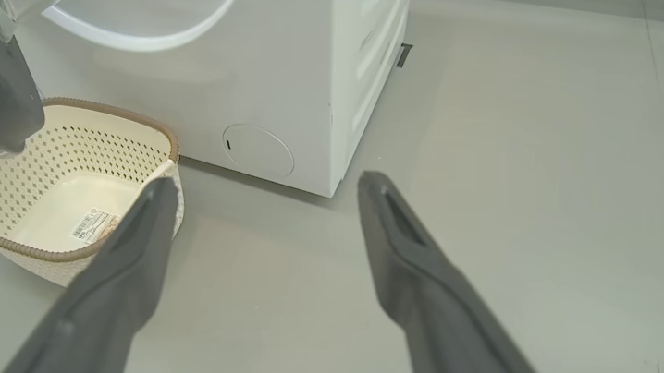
Give me the depth of point 597,270. Reply in plain English.
Its depth is about 620 mm.
Does point 281,160 lie beyond 340 mm of the camera? Yes or no?
yes
Can you estimate how far point 597,270 is from point 55,114? Reply in plain English.
Estimated: 749 mm.
Range to point 628,147? Reply in plain English.
756 mm or so.
